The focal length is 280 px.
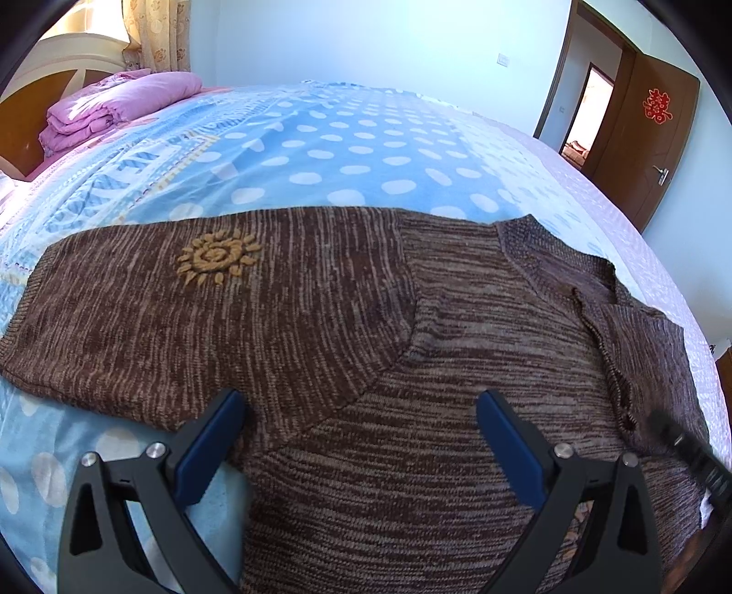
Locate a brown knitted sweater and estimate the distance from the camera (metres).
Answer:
(366, 347), 0.128 metres

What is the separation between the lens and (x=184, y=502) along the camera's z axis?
2.05 inches

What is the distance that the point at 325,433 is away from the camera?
10.1 cm

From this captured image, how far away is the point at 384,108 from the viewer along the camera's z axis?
50.7cm

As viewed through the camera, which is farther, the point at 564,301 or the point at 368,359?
the point at 564,301

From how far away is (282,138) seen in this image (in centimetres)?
30.7

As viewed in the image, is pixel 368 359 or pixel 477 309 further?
pixel 477 309

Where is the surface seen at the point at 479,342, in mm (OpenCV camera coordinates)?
(63, 16, 135)

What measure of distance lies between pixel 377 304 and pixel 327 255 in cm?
4.7

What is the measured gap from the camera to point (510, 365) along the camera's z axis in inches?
5.05

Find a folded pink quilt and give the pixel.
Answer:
[118, 100]

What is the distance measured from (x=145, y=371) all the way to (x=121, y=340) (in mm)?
29

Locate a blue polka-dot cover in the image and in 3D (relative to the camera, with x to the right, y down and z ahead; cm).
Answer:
[343, 151], at (-1.7, -19.0, 29.3)

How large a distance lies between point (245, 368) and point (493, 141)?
2.110 ft

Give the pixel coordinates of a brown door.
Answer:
(645, 137)

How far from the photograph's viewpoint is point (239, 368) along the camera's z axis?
4.45 inches

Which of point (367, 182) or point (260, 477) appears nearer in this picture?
point (260, 477)

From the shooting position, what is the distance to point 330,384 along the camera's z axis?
0.375 feet

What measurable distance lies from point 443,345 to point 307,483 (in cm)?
8.8

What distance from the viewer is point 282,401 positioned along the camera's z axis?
0.351 feet

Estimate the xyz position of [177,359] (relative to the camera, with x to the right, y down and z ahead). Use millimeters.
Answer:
(-84, 22, 110)
